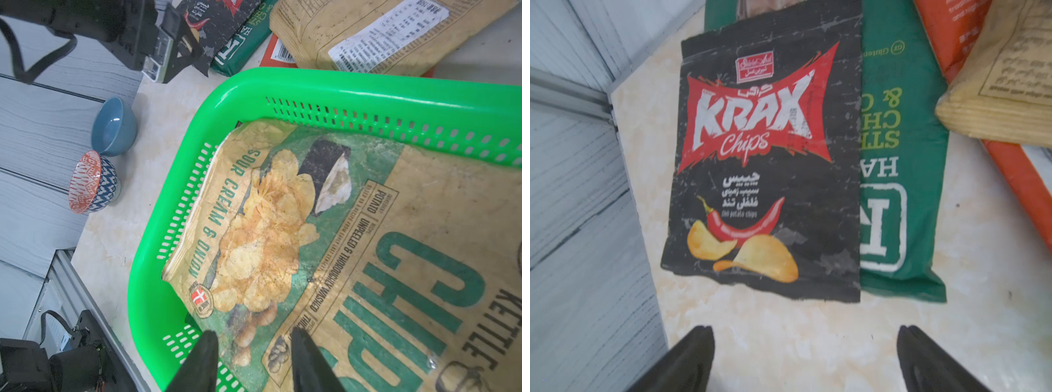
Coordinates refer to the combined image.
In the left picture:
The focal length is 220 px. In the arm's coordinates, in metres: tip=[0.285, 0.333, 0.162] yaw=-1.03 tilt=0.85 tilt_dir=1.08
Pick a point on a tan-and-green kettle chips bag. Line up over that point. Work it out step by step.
Tan-and-green kettle chips bag: at (387, 254)
Where the gripper would land: (308, 307)
Error right in the image ≈ 0.052 m
Error up in the image ≈ 0.034 m
Image right, in the arm's axes = (cos(yaw), sin(yaw)) = (cos(-1.03), sin(-1.03)) = (0.515, -0.857)
Image up, in the arm's axes = (-sin(yaw), cos(yaw)) = (0.857, 0.515)
Move = error right * image right + error up * image up = 0.052 * (0.515, -0.857) + 0.034 * (0.857, 0.515) = (0.056, -0.027) m
Goal = tip + move = (0.285, 0.333) + (0.056, -0.027) = (0.341, 0.306) m
Length of the move = sqrt(0.056^2 + (-0.027)^2) = 0.062 m
Lined up before moving (within 0.02 m)? 0.062 >= 0.02, so no
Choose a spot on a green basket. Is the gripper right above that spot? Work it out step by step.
Green basket: at (387, 92)
Where the gripper would land: (308, 307)
Error right in the image ≈ 0.062 m
Error up in the image ≈ 0.123 m
Image right, in the arm's axes = (cos(yaw), sin(yaw)) = (cos(-1.03), sin(-1.03)) = (0.515, -0.857)
Image up, in the arm's axes = (-sin(yaw), cos(yaw)) = (0.857, 0.515)
Move = error right * image right + error up * image up = 0.062 * (0.515, -0.857) + 0.123 * (0.857, 0.515) = (0.137, 0.010) m
Goal = tip + move = (0.285, 0.333) + (0.137, 0.010) = (0.422, 0.343) m
Length of the move = sqrt(0.137^2 + 0.010^2) = 0.137 m
Lined up (within 0.02 m)? 0.137 >= 0.02, so no
